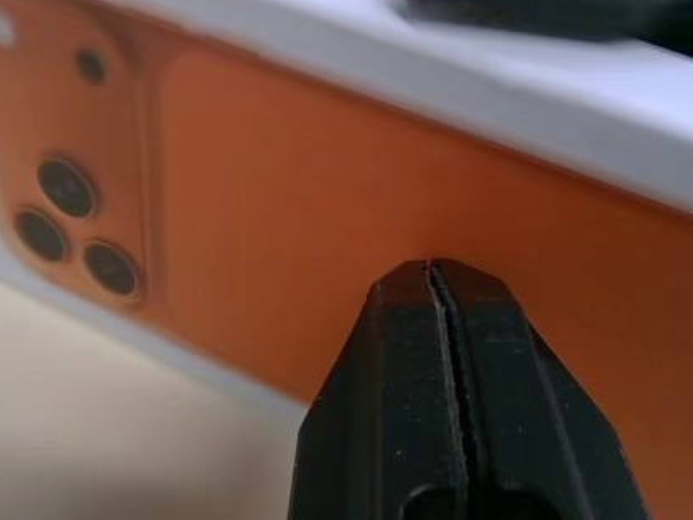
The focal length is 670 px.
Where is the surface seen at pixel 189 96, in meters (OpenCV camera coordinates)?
(-0.025, -0.026, 0.106)

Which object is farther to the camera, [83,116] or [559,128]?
[83,116]

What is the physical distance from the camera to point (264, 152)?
0.346 ft

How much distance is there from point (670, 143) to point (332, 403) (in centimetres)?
5.1

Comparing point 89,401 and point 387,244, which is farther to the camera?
point 89,401

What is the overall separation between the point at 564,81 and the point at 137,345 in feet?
0.369

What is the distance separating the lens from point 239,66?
9.9 cm

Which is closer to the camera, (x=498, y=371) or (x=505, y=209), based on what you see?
(x=498, y=371)

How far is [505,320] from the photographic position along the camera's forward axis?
77 mm

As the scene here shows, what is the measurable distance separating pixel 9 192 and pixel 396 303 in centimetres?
10.0

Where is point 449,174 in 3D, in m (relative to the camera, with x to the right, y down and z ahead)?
(0.015, -0.012, 0.093)

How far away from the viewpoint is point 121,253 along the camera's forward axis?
0.138 meters

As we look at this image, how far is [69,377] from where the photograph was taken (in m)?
0.144

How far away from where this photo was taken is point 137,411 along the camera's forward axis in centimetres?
14.1

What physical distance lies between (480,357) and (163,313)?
92mm

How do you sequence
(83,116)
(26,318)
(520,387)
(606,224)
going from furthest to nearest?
(26,318) → (83,116) → (606,224) → (520,387)

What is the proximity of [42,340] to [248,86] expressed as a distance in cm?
8.5

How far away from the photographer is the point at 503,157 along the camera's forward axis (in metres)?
0.089

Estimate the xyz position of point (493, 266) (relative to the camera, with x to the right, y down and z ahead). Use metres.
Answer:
(0.022, 0.001, 0.098)

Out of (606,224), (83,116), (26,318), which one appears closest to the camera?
(606,224)

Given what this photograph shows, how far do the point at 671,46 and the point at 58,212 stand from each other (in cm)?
12.2

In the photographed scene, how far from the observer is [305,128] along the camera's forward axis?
3.93 inches

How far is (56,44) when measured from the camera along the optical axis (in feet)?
0.365
